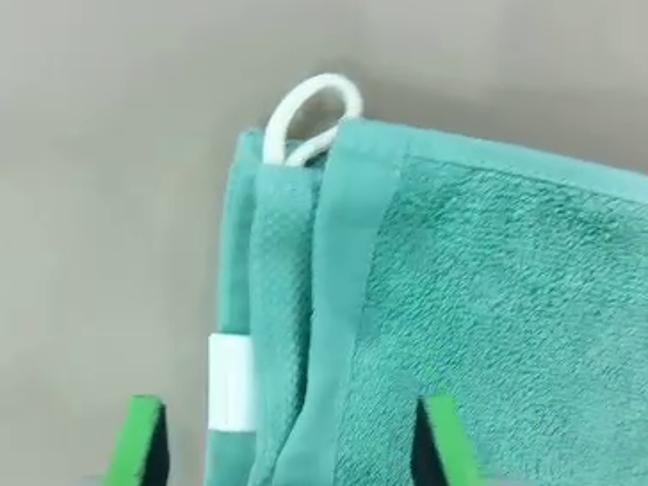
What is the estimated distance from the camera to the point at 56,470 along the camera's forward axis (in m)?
0.229

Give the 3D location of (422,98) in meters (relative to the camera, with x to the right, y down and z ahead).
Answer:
(0.029, -0.042, 0.184)

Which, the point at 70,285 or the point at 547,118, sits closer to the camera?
the point at 547,118

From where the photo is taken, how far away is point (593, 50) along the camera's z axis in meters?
0.175

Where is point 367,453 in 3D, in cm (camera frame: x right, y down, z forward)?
(1.4, 6.3, 18.6)

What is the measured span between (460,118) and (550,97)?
0.093 feet

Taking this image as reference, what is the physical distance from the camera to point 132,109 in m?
0.193

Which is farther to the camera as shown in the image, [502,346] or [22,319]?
[22,319]

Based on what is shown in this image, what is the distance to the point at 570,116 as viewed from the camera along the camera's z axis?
0.181 metres

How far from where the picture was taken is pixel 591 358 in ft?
0.584

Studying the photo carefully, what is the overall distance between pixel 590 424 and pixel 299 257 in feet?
0.342

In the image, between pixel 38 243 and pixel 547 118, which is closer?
pixel 547 118

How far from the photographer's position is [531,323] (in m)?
0.177

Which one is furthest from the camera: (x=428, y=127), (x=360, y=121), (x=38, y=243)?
(x=38, y=243)

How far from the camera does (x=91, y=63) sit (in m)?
0.191

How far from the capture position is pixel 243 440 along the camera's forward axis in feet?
0.671

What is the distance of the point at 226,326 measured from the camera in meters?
0.199

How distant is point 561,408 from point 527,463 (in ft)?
0.070

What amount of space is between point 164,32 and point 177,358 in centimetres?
10.7

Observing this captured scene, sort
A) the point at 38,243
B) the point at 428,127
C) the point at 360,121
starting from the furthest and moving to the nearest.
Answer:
the point at 38,243
the point at 428,127
the point at 360,121

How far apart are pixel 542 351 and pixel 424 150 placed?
6.8cm

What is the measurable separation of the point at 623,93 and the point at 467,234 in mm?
68

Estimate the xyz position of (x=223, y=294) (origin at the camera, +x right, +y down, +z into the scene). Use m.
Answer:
(-0.031, 0.016, 0.197)
